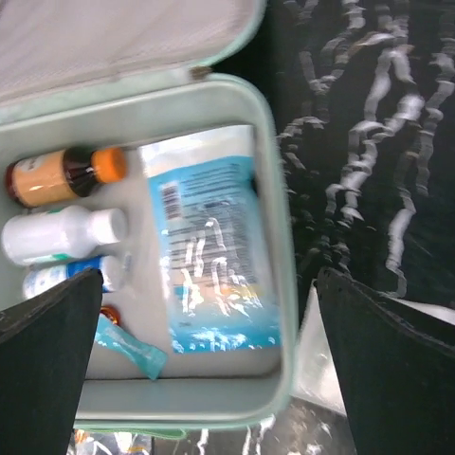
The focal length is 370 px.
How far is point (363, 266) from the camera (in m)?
0.289
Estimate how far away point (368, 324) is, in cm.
10.2
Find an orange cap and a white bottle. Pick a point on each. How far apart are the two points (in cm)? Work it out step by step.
Orange cap: pixel (109, 161), depth ≈ 30.4 cm
White bottle: pixel (63, 234), depth ≈ 30.3 cm
Difference across the image ≈ 7.1 cm
Depth difference = 30.4 - 30.3 = 0.1 cm
Distance = √(difference across the image² + depth difference²) = √(7.1² + 0.1²) = 7.1 cm
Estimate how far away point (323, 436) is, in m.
0.284
